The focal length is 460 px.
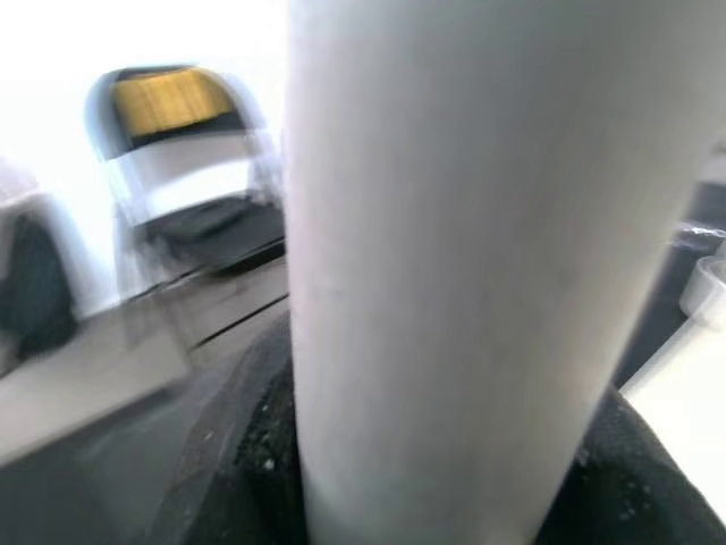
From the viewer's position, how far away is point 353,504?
5.8 cm

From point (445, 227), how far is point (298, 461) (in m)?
0.036

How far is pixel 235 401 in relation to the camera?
60 mm

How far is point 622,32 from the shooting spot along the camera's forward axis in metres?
0.042

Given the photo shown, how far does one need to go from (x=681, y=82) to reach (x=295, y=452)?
6.0 centimetres

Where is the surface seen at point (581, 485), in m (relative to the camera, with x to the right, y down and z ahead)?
(0.029, 0.029, 0.061)

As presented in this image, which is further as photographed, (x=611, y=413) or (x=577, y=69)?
(x=611, y=413)

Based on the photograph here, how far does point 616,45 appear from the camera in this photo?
0.140ft

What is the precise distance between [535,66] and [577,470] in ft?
0.167

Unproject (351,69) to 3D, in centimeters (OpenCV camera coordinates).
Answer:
(-0.1, -2.1, 4.8)

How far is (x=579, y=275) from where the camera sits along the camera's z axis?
2.06 inches

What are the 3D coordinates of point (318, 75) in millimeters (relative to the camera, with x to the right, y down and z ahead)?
(-5, -21, 51)

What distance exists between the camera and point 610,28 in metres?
0.042

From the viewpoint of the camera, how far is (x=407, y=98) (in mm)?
47

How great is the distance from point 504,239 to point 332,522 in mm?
43

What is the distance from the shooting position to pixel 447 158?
0.049 meters

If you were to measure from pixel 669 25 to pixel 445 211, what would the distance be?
0.086 feet

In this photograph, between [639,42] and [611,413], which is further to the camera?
[611,413]

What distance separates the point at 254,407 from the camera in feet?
0.196

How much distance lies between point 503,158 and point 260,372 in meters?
0.042
